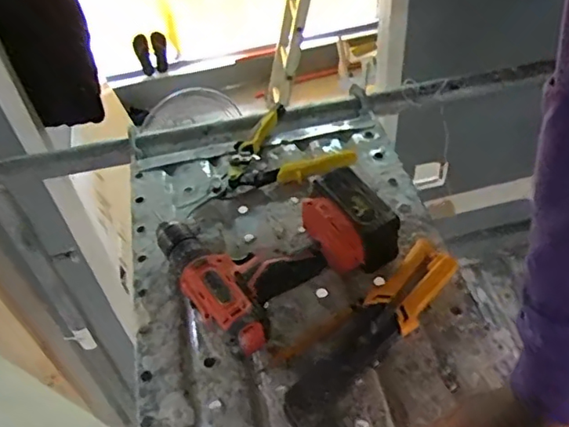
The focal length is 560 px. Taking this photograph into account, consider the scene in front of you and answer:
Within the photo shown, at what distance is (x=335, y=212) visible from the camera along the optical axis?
0.623 metres

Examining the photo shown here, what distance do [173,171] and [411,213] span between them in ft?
1.123

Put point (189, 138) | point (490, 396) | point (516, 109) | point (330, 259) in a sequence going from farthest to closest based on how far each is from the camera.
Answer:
point (516, 109), point (189, 138), point (330, 259), point (490, 396)

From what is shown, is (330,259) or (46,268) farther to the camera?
(46,268)

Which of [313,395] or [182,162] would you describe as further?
[182,162]

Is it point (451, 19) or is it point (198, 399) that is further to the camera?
point (451, 19)

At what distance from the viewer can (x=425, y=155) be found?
157.1cm

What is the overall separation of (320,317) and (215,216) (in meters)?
0.205

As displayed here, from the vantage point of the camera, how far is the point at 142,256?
2.311 feet

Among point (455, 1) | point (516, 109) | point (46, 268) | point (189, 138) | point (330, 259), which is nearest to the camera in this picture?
point (330, 259)

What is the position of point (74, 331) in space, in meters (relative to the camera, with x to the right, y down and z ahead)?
(-0.454, 0.255, 1.210)

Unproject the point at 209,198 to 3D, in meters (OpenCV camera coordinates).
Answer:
(-0.099, -0.020, 0.742)

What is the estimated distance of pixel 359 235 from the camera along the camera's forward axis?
1.977 feet

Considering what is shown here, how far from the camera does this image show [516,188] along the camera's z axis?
172.3 centimetres

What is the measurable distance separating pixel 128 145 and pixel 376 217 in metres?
0.443

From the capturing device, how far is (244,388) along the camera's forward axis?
0.573m

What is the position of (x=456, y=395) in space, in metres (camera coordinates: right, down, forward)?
(0.170, 0.180, 0.555)

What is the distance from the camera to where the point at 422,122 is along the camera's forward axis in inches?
58.69

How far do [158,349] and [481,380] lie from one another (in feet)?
1.105

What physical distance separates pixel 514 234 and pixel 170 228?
0.780 meters

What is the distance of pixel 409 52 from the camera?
1.213m

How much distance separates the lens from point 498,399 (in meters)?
0.451

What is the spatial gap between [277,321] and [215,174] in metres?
0.244
